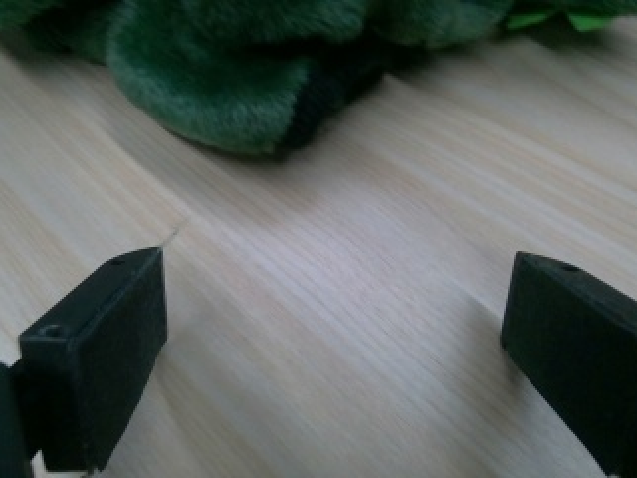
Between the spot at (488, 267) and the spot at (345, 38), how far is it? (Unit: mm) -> approx. 74mm
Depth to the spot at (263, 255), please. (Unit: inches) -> approx. 4.5in
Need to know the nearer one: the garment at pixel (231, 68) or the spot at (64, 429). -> the spot at (64, 429)
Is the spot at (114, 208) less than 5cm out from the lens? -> nope
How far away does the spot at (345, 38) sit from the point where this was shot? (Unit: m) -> approx. 0.123m
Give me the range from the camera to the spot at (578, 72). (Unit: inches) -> approx. 5.9in
